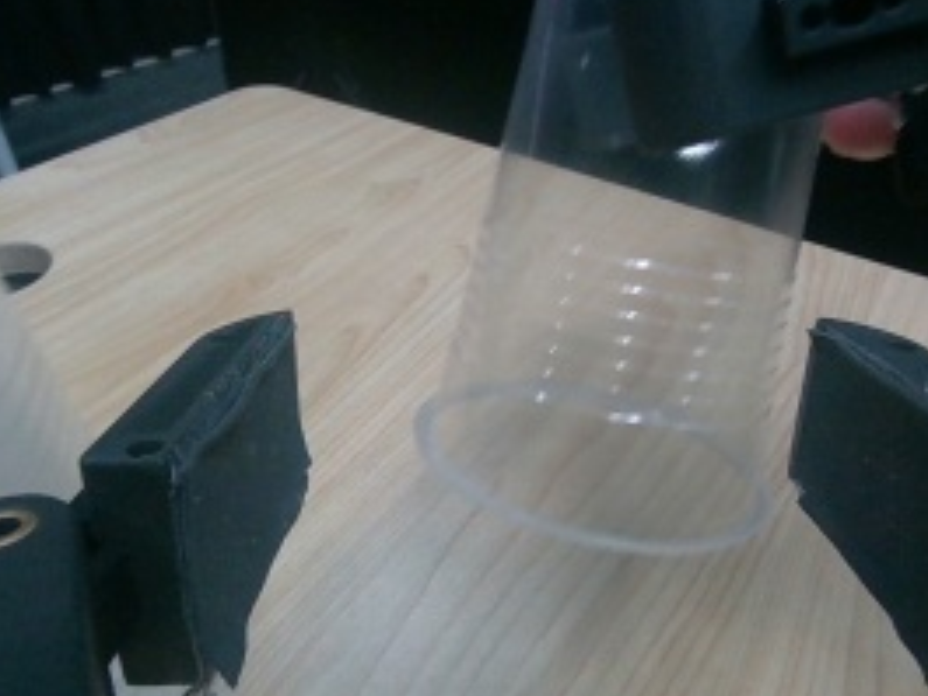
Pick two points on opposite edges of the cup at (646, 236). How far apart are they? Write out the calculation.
True size ≈ 4.8 cm
Endpoints: (489, 216), (792, 255)
Size in pixels = √((792 - 489)² + (255 - 216)²) = 305 px
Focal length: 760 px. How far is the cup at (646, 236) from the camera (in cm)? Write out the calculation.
Distance from the camera = focal length × true size / size in pixels = 760 × 4.8 / 305 = 12.0 cm
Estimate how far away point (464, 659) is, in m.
0.206
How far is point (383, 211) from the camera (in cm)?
40.2
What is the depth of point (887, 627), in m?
0.216
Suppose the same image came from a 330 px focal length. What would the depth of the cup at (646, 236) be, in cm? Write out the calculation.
Distance from the camera = focal length × true size / size in pixels = 330 × 4.8 / 305 = 5.2 cm
